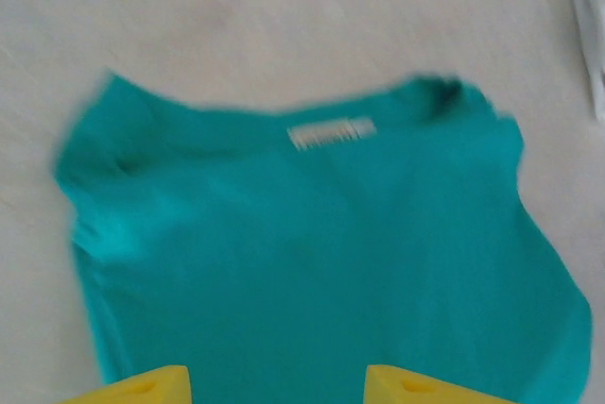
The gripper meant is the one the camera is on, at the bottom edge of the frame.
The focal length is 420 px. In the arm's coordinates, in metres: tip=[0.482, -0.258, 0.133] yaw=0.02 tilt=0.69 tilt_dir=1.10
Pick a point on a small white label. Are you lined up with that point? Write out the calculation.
Small white label: at (331, 133)
Where the gripper would land if lowered straight down: (206, 346)
Offset right in the picture ≈ 0.068 m
Offset up in the picture ≈ 0.103 m
Picture right, in the arm's axes = (cos(yaw), sin(yaw)) = (cos(0.02), sin(0.02)) = (1.000, 0.020)
Picture up, in the arm's axes = (-sin(yaw), cos(yaw)) = (-0.020, 1.000)
Move = offset right · picture right + offset up · picture up = 0.068 · (1.000, 0.020) + 0.103 · (-0.020, 1.000) = (0.066, 0.104) m
Target = tip + move = (0.482, -0.258) + (0.066, 0.104) = (0.548, -0.154) m
Length of the move = √(0.066² + 0.104²) = 0.123 m
Lined up (within 0.02 m)? 0.123 ≥ 0.02, so no
